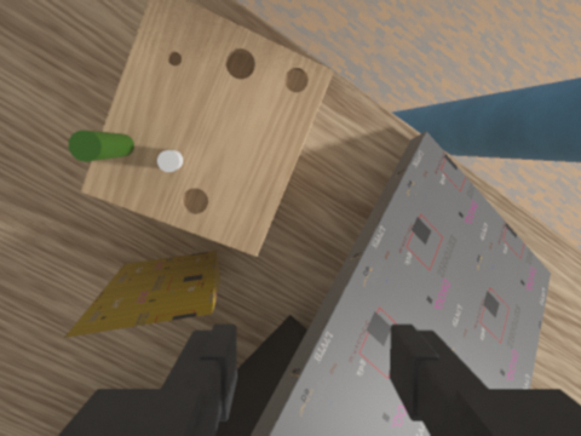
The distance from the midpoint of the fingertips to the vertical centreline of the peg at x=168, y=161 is 3.2 inches.
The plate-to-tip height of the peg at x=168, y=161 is 0.7 inches.
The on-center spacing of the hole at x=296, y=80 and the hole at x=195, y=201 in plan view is 3.4 inches.
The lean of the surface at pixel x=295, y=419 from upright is 55 degrees.
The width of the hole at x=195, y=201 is 0.6 inches.
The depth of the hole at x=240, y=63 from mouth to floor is 0.5 inches.
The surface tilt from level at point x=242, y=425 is 90 degrees.
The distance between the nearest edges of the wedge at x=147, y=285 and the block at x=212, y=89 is 0.9 inches.
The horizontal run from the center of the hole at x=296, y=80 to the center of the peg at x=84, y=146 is 3.9 inches.
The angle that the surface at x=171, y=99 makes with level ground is 0 degrees.
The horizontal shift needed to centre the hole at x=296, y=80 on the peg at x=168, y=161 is 3.1 inches.
